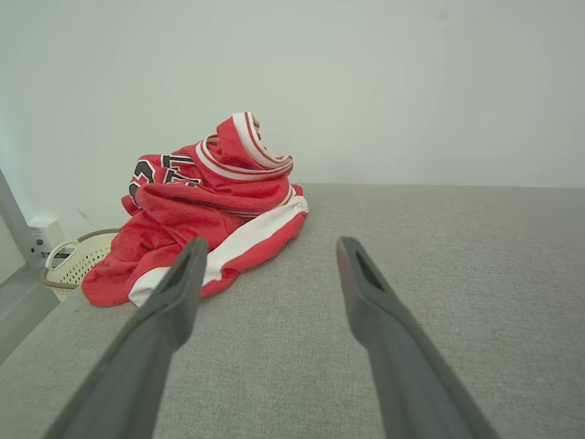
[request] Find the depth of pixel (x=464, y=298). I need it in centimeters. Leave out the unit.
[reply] 27.5
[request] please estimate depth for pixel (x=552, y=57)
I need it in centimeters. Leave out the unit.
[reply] 54.7
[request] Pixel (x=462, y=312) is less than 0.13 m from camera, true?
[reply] nope
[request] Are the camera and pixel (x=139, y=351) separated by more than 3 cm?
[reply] yep
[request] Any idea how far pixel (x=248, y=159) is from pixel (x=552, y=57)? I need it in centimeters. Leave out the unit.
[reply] 54.8
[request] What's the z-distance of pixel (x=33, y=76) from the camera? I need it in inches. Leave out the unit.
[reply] 26.1
